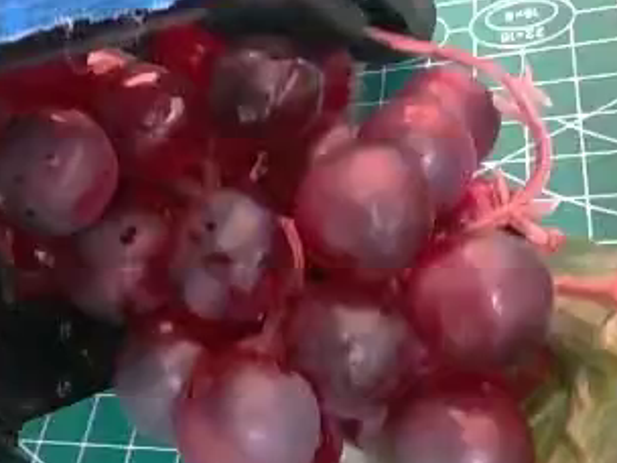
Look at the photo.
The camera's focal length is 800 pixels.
Which object lies further away from the lens, point (x=496, y=37) or point (x=575, y=187)? Use a full sentence. -> Comparing point (x=496, y=37) with point (x=575, y=187), the object at greater depth is point (x=496, y=37).
What's the z-distance of point (x=500, y=31) from the camera, in centimeters? Use a full sentence. -> Point (x=500, y=31) lies at roughly 16.9cm from the camera.
Quick one: point (x=601, y=244) or point (x=597, y=59), which is farther out from the camera? Use a full sentence. -> Between point (x=601, y=244) and point (x=597, y=59), the one that lies farther from the camera is point (x=597, y=59).
Please give distance of point (x=496, y=37) from point (x=601, y=244). (in centimeters) Use a full sentence. -> The estimated distance from point (x=601, y=244) to point (x=496, y=37) is 5.9cm.
Straight-line distance, point (x=597, y=59) to point (x=575, y=187), in centimeters? Use a full sentence. -> The real-world distance between point (x=597, y=59) and point (x=575, y=187) is approximately 3.2cm.
